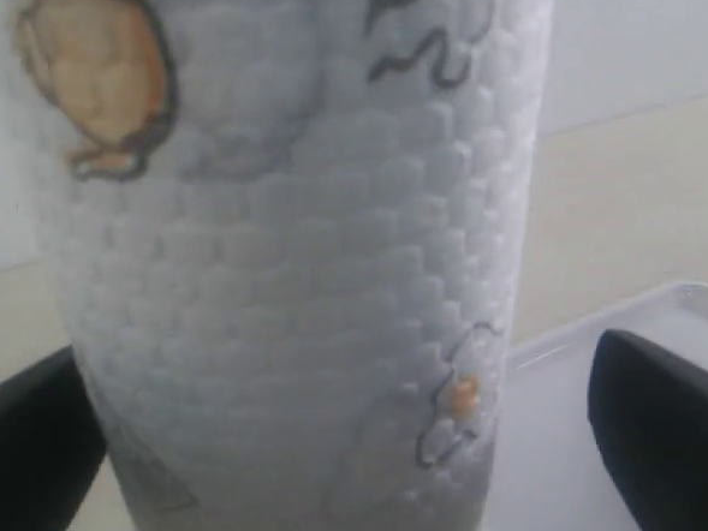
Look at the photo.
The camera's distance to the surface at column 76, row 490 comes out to 105 mm.
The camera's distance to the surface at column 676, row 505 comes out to 95 mm.
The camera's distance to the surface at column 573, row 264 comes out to 424 mm.
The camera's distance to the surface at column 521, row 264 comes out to 425 mm.
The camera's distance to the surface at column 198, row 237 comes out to 63 mm.
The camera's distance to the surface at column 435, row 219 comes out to 67 mm.
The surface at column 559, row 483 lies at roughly 271 mm from the camera.
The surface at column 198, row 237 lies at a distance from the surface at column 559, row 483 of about 256 mm.
